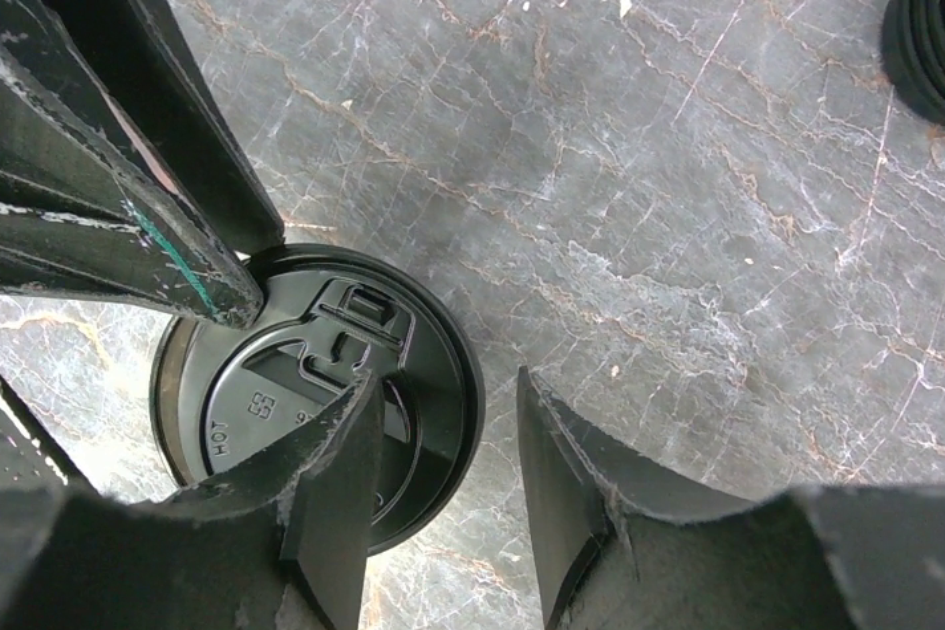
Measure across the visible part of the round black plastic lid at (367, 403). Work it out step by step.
True size ≈ 9.3 cm
Edges: (168, 331), (476, 442)
Size in the image = sqrt((476 - 168)^2 + (442 - 331)^2) = 327 px
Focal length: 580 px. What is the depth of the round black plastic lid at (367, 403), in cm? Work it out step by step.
Depth = focal length * true size / size in the image = 580 * 9.3 / 327 = 16.5 cm
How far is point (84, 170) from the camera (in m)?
0.110
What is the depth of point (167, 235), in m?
0.123
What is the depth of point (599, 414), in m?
0.255
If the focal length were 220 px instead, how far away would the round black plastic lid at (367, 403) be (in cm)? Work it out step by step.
Depth = focal length * true size / size in the image = 220 * 9.3 / 327 = 6.3 cm
